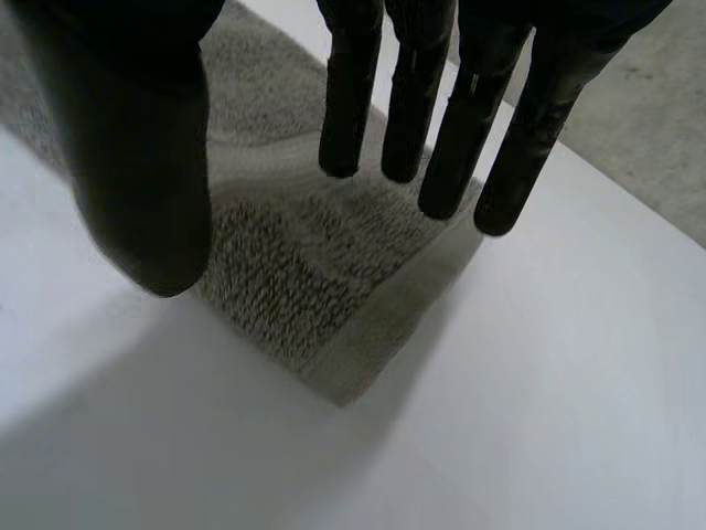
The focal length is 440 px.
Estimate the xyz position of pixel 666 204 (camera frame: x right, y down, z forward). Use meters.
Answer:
(0.404, -0.072, 0.547)

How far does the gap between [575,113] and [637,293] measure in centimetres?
25.0

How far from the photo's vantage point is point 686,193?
1.744 feet

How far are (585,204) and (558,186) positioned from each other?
0.123ft

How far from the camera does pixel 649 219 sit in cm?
54.0

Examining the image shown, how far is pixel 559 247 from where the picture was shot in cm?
43.5

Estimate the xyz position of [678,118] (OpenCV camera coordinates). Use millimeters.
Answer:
(387, -167, 505)

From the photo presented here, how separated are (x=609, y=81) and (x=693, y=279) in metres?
0.25

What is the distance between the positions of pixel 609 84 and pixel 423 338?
435 millimetres

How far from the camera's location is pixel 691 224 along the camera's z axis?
543mm

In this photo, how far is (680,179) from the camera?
529 mm

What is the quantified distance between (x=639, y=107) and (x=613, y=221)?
0.477 ft

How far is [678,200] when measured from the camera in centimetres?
53.9

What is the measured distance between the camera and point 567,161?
546mm

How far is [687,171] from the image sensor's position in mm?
522

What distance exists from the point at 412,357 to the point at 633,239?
36.1 centimetres

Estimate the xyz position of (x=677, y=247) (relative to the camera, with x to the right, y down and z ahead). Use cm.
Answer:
(40.0, -1.6, 52.4)

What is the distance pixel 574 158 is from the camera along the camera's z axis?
56.0 cm
